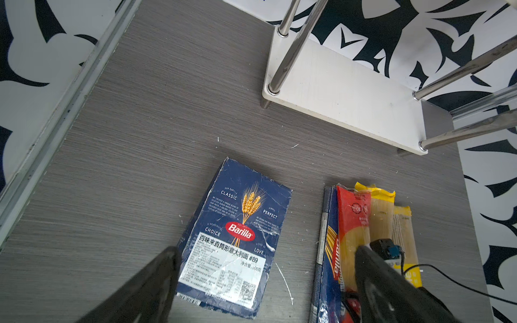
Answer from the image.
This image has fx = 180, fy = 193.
L/R of the Barilla pack at pixel <227, 245> w.r.t. gripper = Left
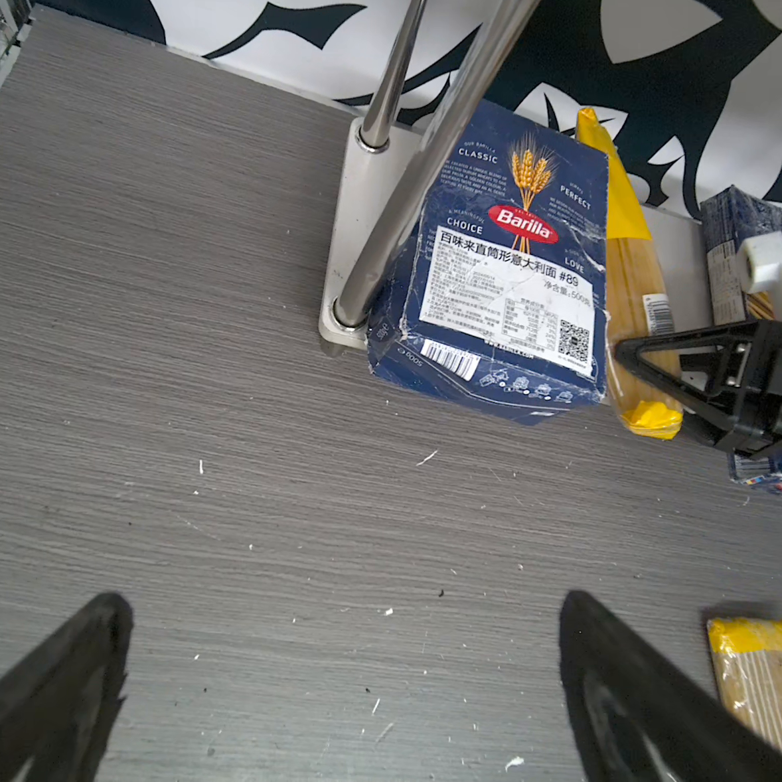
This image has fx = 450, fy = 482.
L/R of the wide blue Barilla pack at pixel <488, 312> w.r.t. gripper = Right
